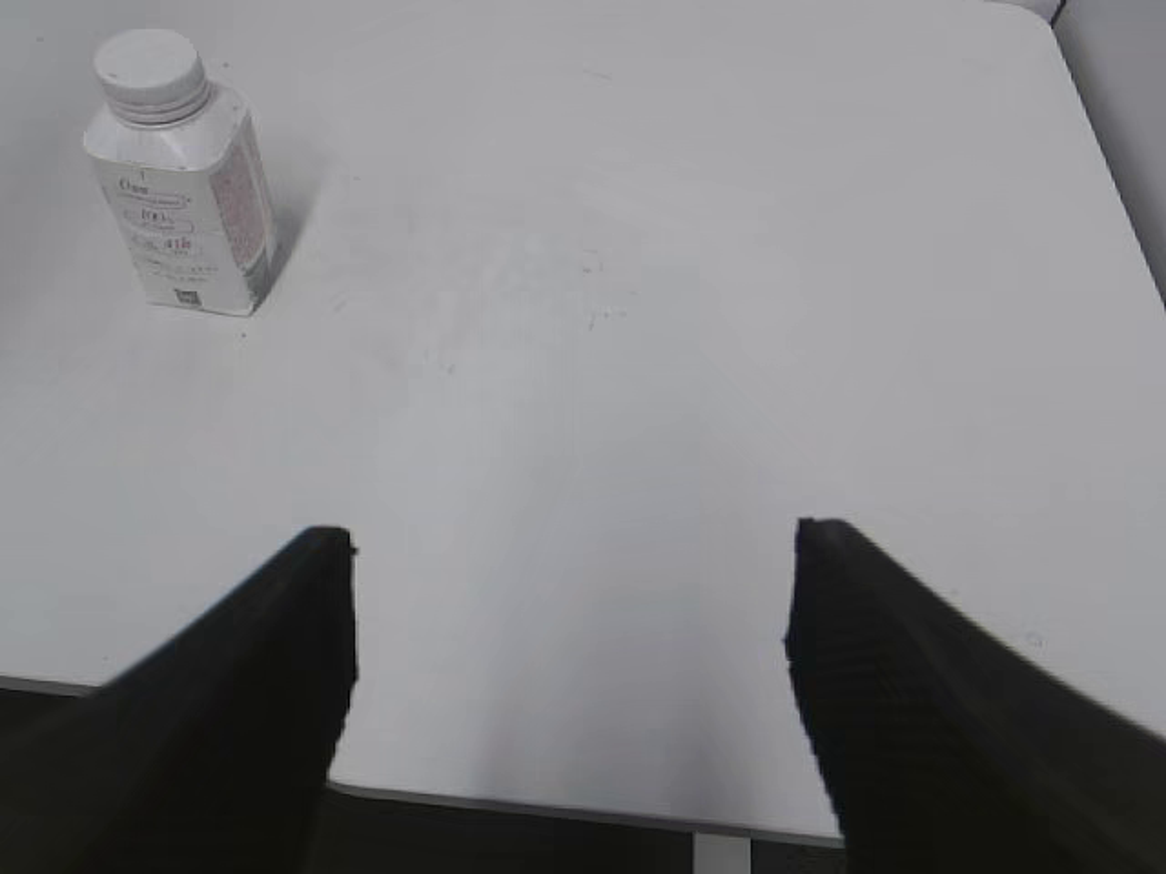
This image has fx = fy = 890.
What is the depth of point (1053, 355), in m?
0.47
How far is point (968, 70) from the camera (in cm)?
62.1
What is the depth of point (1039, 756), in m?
0.07
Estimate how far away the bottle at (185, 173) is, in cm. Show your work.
Physical span ≈ 6.7 cm
Endpoints: (108, 205), (257, 145)
Span in pixels = sqrt((257 - 108)^2 + (205 - 145)^2) = 161 px
Distance from the camera = focal length * physical span / span in pixels = 890 * 6.7 / 161 = 37.0 cm
